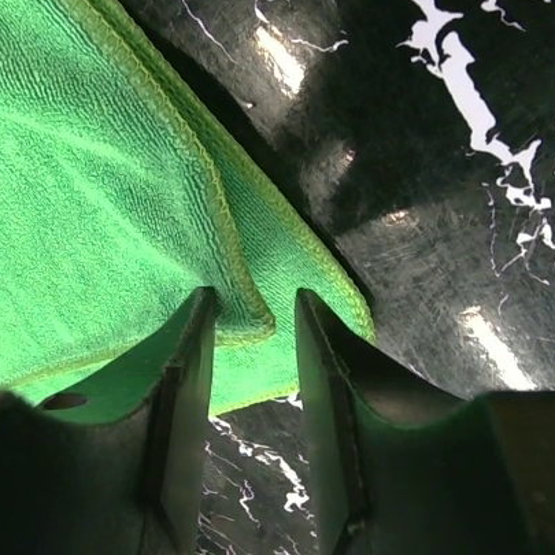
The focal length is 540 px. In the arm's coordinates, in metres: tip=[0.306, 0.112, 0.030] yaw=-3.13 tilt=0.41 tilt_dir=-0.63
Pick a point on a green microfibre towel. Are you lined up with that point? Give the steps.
Green microfibre towel: pixel (30, 191)
Where the gripper would land: (275, 259)
Error right in the image ~ -0.084 m
Error up in the image ~ 0.011 m
Image right, in the arm's axes = (cos(yaw), sin(yaw)) = (cos(-3.13), sin(-3.13)) = (-1.000, -0.012)
Image up, in the arm's axes = (-sin(yaw), cos(yaw)) = (0.012, -1.000)
Move = error right * image right + error up * image up = -0.084 * (-1.000, -0.012) + 0.011 * (0.012, -1.000) = (0.084, -0.010) m
Goal = tip + move = (0.306, 0.112) + (0.084, -0.010) = (0.390, 0.102) m
Distance to move = sqrt(0.084**2 + (-0.010)**2) = 0.085 m
Lined up (within 0.02 m)? 0.085 >= 0.02, so no
